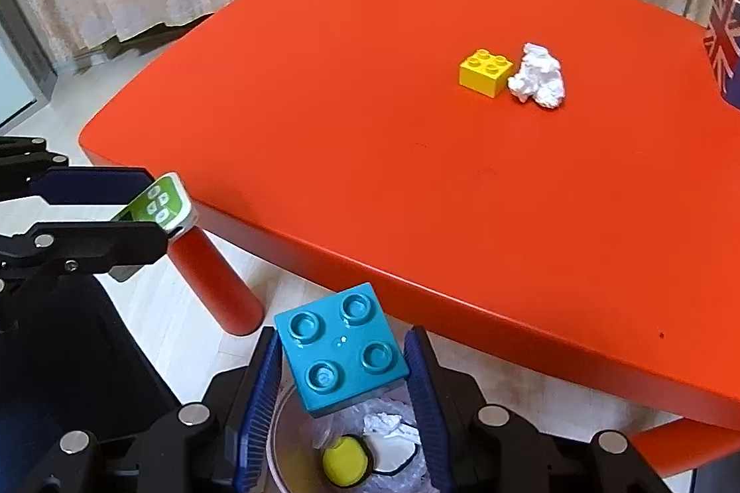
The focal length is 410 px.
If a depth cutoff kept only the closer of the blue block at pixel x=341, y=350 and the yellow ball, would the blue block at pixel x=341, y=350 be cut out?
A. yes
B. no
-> B.
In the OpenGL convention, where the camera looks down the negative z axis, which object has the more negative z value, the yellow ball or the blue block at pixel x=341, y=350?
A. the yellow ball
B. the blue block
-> A.
